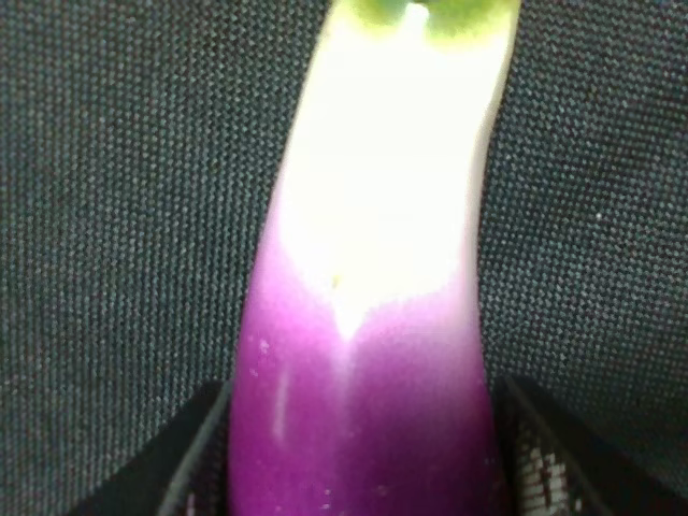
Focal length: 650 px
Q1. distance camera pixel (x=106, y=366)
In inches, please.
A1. 5.8 inches

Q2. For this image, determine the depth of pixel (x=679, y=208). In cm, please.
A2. 14.3 centimetres

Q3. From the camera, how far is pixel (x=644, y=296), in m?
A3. 0.147 metres

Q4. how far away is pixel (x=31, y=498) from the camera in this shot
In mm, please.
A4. 83 millimetres

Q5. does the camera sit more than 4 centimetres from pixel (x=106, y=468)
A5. Yes

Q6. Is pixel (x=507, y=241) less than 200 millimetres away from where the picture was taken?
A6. Yes

